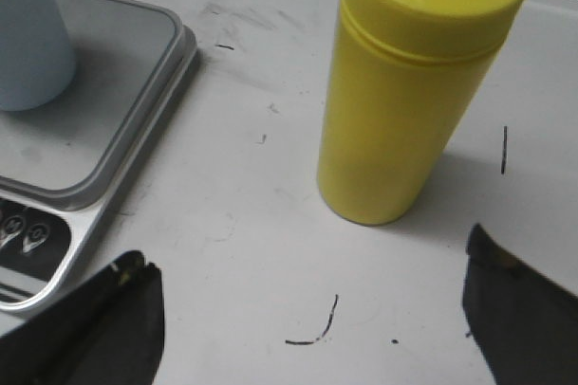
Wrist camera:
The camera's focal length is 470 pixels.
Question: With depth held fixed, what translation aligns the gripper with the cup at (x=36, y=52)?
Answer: left: 5.4 inches; up: 1.4 inches

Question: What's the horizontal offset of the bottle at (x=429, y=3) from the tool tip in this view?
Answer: right: 1.4 inches

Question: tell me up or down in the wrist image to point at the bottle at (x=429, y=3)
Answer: up

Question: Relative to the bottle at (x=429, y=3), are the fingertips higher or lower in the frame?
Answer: lower

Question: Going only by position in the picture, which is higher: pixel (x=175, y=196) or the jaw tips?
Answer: pixel (x=175, y=196)

